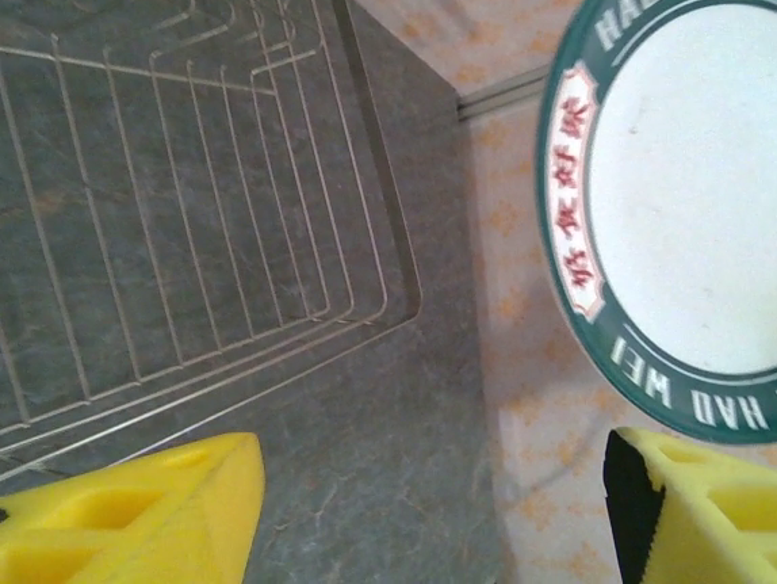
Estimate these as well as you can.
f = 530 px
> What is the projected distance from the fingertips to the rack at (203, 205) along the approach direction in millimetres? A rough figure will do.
309 mm
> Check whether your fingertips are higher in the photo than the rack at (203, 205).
no
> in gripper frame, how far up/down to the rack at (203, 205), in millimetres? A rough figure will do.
66 mm down
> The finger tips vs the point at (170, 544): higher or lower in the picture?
higher
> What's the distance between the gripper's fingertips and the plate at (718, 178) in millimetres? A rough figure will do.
161 mm
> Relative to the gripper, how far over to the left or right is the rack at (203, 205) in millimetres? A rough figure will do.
175 mm to the left
